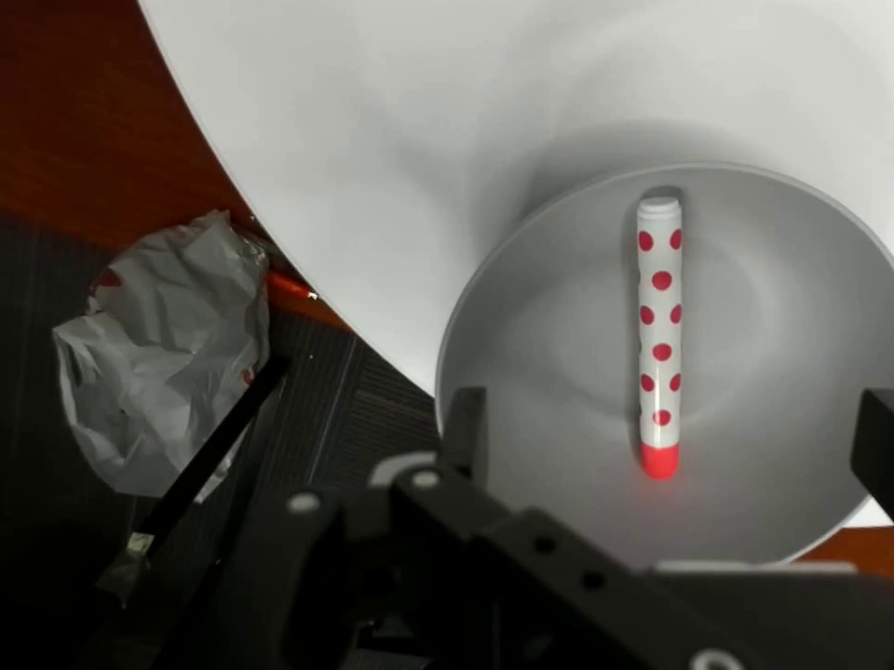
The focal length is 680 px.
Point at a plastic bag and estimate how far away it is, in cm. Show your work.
Position in the image: (165, 347)
Edge pixels: (79, 446), (249, 242)
Span in the image = sqrt((249 - 79)^2 + (446 - 242)^2) = 266 px
Physical span: about 34.6 cm
Depth = focal length * physical span / span in the image = 680 * 34.6 / 266 = 88.5 cm
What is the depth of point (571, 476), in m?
0.29
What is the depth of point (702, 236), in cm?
27.9
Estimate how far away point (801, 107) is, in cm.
26.5
